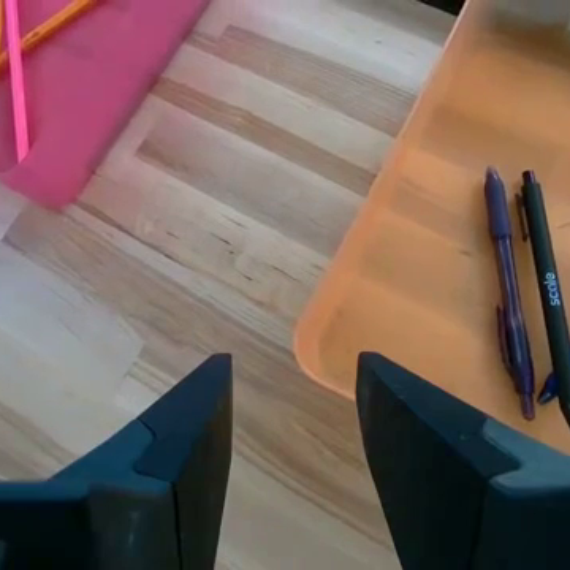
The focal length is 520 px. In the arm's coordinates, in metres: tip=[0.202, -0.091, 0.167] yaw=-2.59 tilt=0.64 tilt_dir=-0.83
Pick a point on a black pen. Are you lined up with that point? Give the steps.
Black pen: pixel (529, 200)
Going straight down, the gripper lands at: (315, 406)
Offset right in the image ≈ 0.124 m
Offset up in the image ≈ 0.114 m
Image right, in the arm's axes = (cos(yaw), sin(yaw)) = (cos(-2.59), sin(-2.59)) = (-0.852, -0.524)
Image up, in the arm's axes = (-sin(yaw), cos(yaw)) = (0.524, -0.852)
Move = offset right · image right + offset up · image up = 0.124 · (-0.852, -0.524) + 0.114 · (0.524, -0.852) = (-0.046, -0.162) m
Target = tip + move = (0.202, -0.091) + (-0.046, -0.162) = (0.156, -0.253) m
Distance to move = √((-0.046)² + (-0.162)²) = 0.168 m
Lined up (within 0.02 m)? 0.168 ≥ 0.02, so no
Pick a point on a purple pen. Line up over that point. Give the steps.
Purple pen: pixel (512, 325)
Going straight down, the gripper lands at: (315, 406)
Offset right in the image ≈ 0.106 m
Offset up in the image ≈ 0.043 m
Image right, in the arm's axes = (cos(yaw), sin(yaw)) = (cos(-2.59), sin(-2.59)) = (-0.852, -0.524)
Image up, in the arm's axes = (-sin(yaw), cos(yaw)) = (0.524, -0.852)
Move = offset right · image right + offset up · image up = 0.106 · (-0.852, -0.524) + 0.043 · (0.524, -0.852) = (-0.068, -0.092) m
Target = tip + move = (0.202, -0.091) + (-0.068, -0.092) = (0.134, -0.183) m
Distance to move = √((-0.068)² + (-0.092)²) = 0.114 m
Lined up before the move (within 0.02 m)? 0.114 ≥ 0.02, so no
